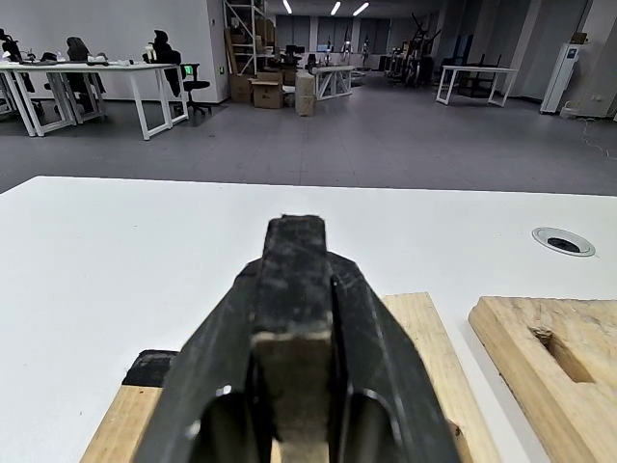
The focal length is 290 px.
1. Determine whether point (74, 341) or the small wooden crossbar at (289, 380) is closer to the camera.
small wooden crossbar at (289, 380)
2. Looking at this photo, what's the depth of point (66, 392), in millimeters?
149
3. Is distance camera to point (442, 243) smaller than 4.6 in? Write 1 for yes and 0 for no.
0
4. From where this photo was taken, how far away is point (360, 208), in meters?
0.320
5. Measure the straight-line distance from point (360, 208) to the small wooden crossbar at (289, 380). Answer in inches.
10.9
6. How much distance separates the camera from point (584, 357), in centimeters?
14.6
